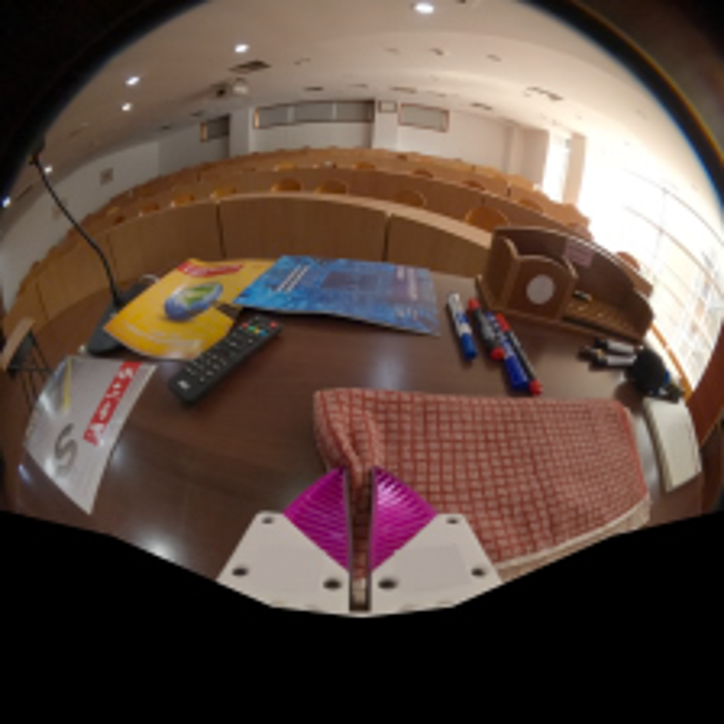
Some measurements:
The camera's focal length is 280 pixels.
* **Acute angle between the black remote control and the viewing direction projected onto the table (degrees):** 23
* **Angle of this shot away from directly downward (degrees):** 47
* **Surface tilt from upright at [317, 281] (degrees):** 88
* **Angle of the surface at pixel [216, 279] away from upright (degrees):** 87
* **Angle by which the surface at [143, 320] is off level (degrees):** 27
